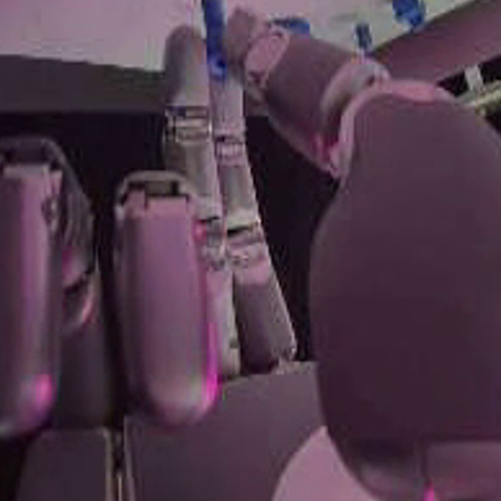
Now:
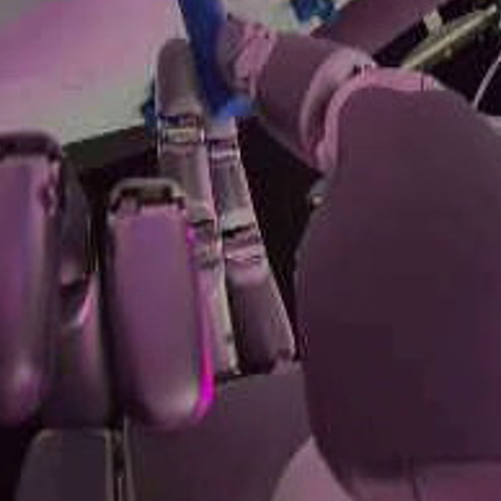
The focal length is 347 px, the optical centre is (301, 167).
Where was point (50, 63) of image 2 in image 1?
out of view
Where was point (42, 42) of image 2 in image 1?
out of view
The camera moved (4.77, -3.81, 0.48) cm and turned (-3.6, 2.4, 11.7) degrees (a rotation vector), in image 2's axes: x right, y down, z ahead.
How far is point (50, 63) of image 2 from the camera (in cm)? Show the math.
In image 1: out of view, so can't triangulate
Depth by eye ≈ 15.7 cm
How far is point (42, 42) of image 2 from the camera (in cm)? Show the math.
In image 1: out of view, so can't triangulate
Depth by eye ≈ 14.0 cm
